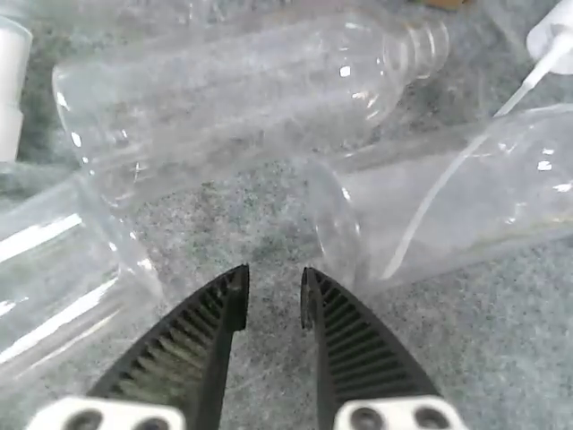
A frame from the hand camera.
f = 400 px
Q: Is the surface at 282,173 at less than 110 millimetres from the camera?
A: no
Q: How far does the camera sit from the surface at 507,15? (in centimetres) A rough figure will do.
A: 15 centimetres
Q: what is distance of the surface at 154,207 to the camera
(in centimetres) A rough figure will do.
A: 14 centimetres
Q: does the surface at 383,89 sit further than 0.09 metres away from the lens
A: yes
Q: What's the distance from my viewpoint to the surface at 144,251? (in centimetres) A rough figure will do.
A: 13 centimetres
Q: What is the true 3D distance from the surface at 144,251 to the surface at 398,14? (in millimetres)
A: 125 millimetres
